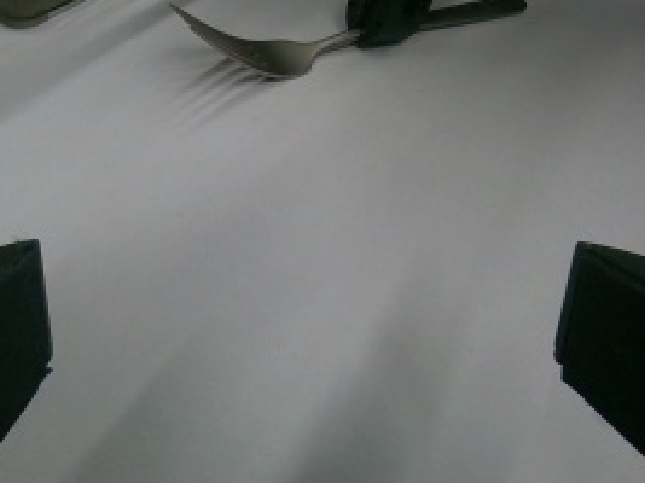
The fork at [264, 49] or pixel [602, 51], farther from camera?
Pixel [602, 51]

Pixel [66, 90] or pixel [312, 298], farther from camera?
Pixel [66, 90]

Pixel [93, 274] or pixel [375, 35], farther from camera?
Pixel [375, 35]

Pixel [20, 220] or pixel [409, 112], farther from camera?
Pixel [409, 112]

